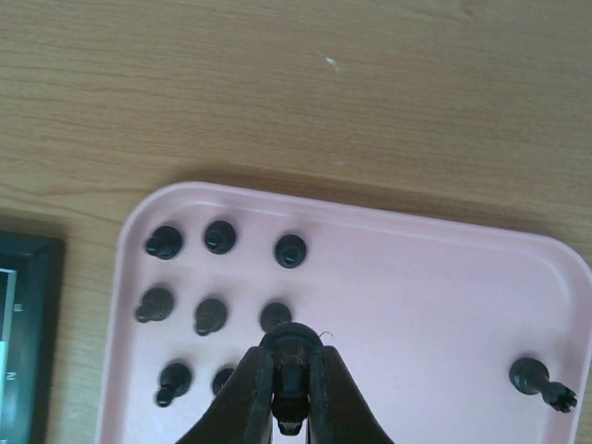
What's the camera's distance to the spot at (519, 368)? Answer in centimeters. Depth: 18.8 centimeters.
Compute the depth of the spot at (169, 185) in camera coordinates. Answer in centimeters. 18.7 centimeters, roughly.
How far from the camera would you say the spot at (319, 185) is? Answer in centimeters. Close to 18.9 centimeters.
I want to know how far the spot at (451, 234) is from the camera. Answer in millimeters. Close to 185 millimeters.
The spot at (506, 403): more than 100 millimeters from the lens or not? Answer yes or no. Yes.
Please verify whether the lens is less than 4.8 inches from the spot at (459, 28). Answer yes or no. No.
